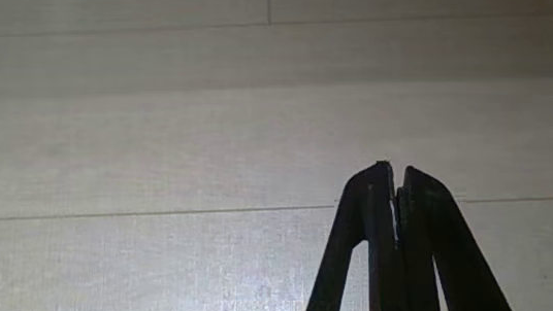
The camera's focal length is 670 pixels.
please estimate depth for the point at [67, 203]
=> 26.6 inches
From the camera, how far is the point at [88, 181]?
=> 26.8 inches
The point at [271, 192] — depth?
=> 25.9 inches
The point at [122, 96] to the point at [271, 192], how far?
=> 7.2 inches
